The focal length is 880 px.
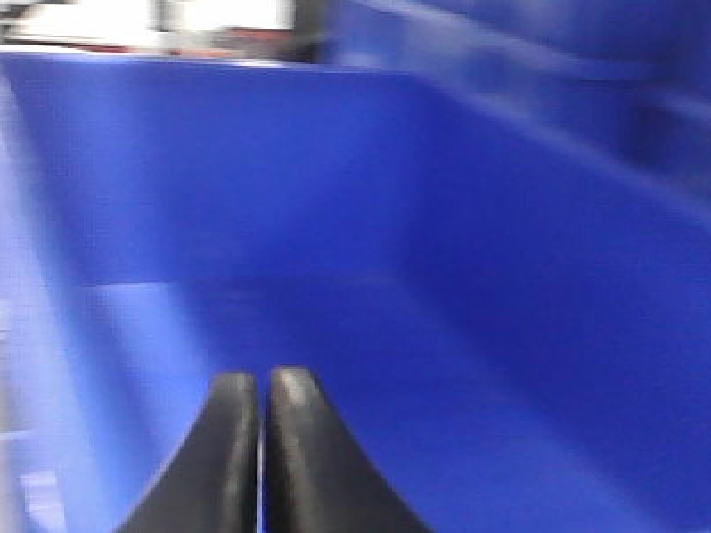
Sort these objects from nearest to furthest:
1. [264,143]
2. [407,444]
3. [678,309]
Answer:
[678,309], [407,444], [264,143]

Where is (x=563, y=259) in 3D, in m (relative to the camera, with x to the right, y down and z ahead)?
(0.124, -0.005, 0.546)

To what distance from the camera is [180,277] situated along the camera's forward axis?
64.5 centimetres

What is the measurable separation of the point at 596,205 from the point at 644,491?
6.10 inches

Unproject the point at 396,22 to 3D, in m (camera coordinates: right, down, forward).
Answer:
(0.044, -0.260, 0.933)

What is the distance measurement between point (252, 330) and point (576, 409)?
0.692ft

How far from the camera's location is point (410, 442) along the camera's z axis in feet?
1.715

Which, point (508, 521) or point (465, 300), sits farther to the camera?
point (465, 300)

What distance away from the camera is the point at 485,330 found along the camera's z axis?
62.2 cm

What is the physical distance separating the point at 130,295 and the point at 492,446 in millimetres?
265

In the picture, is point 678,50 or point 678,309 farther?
point 678,50

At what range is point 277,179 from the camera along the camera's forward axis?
25.77 inches

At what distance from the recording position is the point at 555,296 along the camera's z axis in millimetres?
555

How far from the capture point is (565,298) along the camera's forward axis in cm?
54.6

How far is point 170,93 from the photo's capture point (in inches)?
23.51

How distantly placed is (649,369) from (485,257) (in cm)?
15.8

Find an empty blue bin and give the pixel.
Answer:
(514, 339)

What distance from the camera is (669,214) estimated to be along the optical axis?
47.0 centimetres
